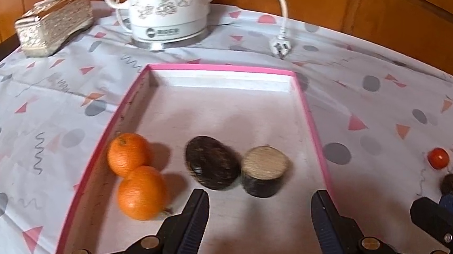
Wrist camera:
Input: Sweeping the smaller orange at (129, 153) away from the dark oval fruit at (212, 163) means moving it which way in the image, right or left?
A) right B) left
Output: B
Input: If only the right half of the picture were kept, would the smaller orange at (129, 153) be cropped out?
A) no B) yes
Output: B
